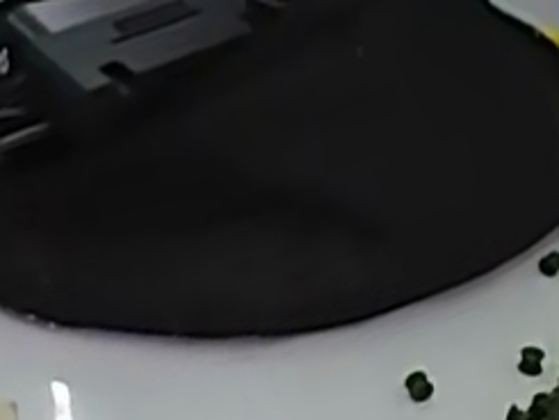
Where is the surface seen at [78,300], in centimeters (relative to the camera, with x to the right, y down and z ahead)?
(-6.9, 3.1, 44.8)

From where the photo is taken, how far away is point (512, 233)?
0.464 m

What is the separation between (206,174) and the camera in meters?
0.430

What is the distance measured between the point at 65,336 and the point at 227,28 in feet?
0.379

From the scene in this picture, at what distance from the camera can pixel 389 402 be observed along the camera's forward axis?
1.302ft

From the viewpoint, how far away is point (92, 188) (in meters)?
0.434

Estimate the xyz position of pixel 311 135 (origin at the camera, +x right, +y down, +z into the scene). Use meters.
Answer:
(0.010, -0.023, 0.430)

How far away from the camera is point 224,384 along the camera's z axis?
0.403 m

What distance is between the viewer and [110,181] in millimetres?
431

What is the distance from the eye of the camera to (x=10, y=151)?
0.434 meters

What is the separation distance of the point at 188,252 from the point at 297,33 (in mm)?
80

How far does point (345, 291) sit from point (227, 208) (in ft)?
0.156

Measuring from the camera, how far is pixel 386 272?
0.438 meters

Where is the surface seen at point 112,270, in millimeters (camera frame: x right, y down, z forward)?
(-57, 20, 444)

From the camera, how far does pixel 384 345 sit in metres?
0.417
